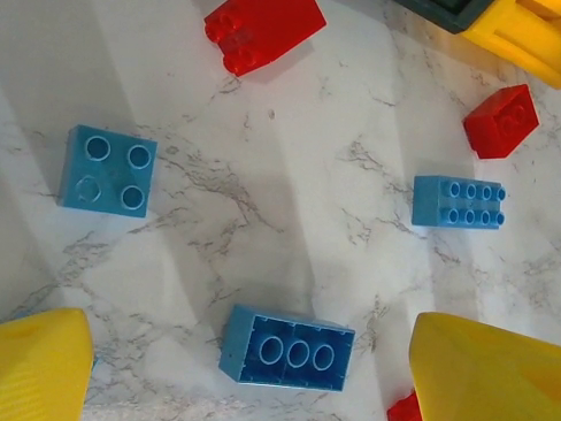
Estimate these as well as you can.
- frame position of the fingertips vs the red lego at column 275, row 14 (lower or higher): lower
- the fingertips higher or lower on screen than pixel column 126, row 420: higher
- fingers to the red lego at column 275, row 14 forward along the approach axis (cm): 14.0
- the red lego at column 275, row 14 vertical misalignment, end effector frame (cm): up 4.4
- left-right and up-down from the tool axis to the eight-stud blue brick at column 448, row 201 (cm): right 11.9, then down 6.6
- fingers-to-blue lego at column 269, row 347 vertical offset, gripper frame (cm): down 9.5
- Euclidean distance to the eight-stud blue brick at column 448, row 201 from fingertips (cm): 21.7
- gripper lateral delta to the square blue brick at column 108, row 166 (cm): left 5.5
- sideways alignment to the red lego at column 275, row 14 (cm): right 0.9
